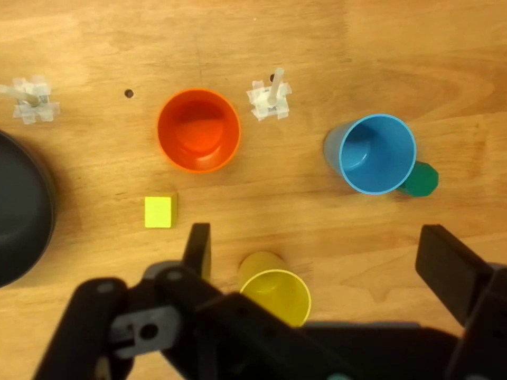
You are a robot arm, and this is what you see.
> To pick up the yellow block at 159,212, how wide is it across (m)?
It's about 0.036 m across.
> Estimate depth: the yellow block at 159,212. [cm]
It's 42.1 cm away.
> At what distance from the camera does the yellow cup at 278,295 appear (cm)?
The yellow cup at 278,295 sits about 46.1 cm away.
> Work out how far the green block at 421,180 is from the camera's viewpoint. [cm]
Maybe 43.3 cm.
